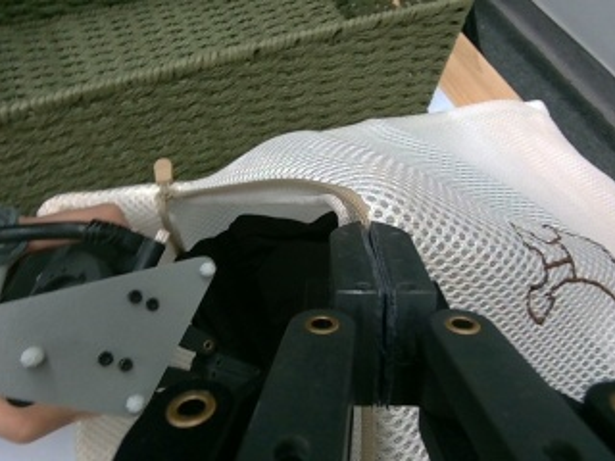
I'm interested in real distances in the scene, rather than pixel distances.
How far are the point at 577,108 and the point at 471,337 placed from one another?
1.513 meters

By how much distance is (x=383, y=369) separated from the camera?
0.267 feet

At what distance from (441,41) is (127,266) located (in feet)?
0.899

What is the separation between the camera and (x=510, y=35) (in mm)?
1427

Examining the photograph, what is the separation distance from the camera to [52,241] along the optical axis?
16.1cm

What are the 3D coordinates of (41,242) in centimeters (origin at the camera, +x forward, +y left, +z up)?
(16.3, 10.1, -0.5)

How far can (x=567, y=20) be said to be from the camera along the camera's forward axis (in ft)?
4.212

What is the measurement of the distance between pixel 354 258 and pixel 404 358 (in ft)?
0.078

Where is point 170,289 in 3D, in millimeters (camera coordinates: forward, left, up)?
(153, 49, -21)

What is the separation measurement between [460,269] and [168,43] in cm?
39.8

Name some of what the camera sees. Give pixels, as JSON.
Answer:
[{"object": "brown stitched emblem", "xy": [565, 264]}]

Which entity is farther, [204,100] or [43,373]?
[204,100]

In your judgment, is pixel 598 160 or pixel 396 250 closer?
pixel 396 250

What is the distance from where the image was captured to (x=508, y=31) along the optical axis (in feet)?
4.706

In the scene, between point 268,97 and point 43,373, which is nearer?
point 43,373

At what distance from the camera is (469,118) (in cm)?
36.1

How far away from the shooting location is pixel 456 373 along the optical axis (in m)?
0.059

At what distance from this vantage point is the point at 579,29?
126.3cm
